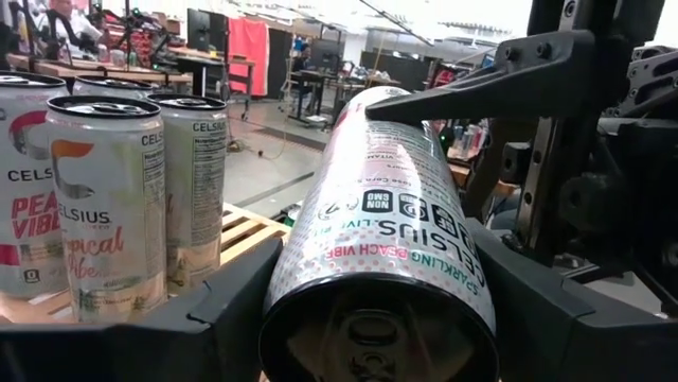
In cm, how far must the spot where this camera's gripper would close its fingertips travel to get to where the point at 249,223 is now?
33.8

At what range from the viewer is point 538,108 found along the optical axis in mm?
131

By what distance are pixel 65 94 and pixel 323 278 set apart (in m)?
0.257

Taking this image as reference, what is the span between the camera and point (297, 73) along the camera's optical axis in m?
5.310

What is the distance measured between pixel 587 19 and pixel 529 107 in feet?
0.117

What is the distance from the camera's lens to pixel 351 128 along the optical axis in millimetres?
131

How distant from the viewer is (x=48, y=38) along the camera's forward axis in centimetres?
284.5

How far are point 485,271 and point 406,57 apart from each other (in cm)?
532.6

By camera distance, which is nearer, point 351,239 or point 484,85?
point 351,239

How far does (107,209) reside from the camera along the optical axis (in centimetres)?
19.1

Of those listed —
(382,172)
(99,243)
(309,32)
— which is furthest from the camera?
(309,32)

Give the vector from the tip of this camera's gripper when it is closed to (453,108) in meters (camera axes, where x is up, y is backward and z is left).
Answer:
(0.053, -0.028, -0.035)

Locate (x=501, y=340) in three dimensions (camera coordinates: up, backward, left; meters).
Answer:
(-0.035, -0.082, -0.038)

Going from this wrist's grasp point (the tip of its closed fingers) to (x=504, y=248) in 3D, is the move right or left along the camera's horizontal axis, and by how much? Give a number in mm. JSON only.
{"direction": "right", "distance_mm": 35}

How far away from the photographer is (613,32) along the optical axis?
12.2 centimetres

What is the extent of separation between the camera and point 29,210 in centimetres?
22.9

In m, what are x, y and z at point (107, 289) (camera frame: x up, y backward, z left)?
(-0.058, -0.208, 0.143)

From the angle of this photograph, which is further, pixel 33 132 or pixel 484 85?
pixel 33 132

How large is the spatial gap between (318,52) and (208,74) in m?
1.912

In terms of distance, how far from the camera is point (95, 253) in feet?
0.651

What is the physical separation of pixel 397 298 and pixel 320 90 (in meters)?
5.555

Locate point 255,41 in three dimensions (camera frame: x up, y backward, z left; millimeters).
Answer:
(2250, -5063, 1265)

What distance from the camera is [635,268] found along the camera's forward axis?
0.134m

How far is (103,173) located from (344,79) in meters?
5.373

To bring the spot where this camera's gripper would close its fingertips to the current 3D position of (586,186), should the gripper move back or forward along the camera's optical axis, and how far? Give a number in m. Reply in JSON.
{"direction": "forward", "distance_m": 0.027}

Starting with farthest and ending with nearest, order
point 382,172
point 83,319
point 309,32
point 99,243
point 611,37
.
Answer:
point 309,32, point 83,319, point 99,243, point 611,37, point 382,172

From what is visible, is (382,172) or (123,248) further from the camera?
(123,248)
